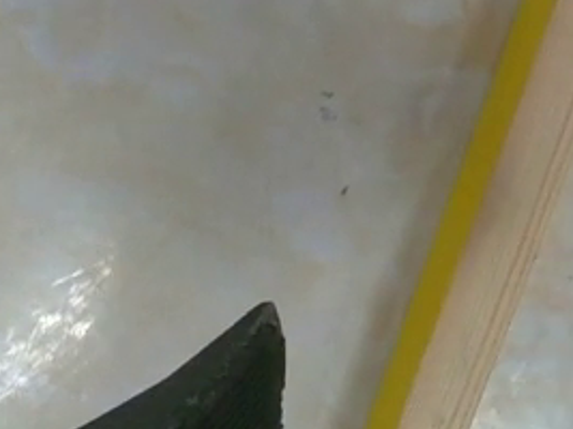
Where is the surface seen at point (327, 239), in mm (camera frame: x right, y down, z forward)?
(9, 5, 193)

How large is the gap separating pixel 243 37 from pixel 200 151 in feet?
0.078

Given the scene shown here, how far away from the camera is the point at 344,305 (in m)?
0.196

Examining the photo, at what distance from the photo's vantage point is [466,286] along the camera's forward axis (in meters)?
0.196

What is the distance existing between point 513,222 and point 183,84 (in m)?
0.074

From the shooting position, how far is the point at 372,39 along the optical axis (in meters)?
0.185

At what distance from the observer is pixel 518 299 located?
19.8cm

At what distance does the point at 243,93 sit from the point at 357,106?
2.3 centimetres

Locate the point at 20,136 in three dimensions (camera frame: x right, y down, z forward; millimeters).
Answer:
(-49, -15, 185)

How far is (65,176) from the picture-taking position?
0.187m

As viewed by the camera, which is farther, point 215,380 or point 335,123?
point 335,123

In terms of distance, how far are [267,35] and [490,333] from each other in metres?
0.079

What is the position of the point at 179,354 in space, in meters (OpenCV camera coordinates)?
(-0.021, 0.029, 0.196)

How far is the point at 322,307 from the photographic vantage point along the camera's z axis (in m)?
0.196

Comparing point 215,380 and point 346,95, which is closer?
point 215,380

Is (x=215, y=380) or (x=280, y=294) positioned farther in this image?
(x=280, y=294)

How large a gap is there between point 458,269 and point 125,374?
0.072 m

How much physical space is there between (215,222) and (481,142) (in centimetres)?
5.7

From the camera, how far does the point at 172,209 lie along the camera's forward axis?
0.189 meters

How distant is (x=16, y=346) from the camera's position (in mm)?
192

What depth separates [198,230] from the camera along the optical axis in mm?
191
